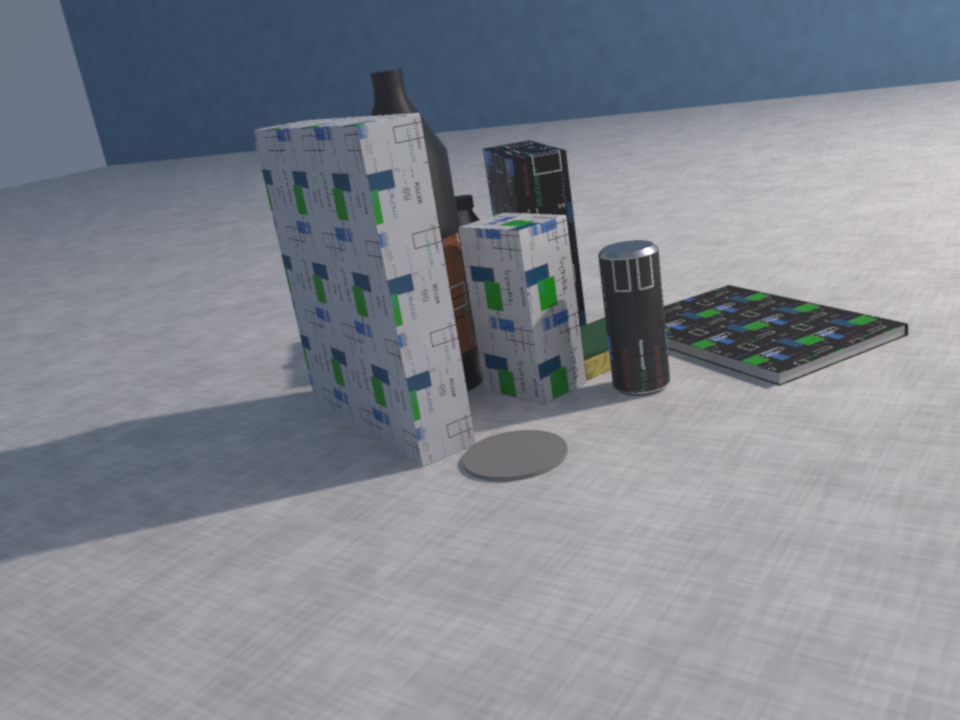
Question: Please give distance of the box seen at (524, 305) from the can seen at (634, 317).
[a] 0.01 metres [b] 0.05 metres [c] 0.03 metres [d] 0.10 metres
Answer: d

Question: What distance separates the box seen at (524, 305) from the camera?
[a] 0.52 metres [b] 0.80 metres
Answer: b

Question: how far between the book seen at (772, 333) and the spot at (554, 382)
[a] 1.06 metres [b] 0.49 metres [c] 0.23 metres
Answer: c

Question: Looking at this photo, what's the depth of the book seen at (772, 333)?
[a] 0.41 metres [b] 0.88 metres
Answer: b

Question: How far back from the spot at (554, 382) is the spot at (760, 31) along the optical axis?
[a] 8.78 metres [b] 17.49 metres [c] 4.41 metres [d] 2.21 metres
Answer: d

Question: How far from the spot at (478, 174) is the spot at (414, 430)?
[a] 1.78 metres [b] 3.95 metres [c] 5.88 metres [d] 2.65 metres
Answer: a

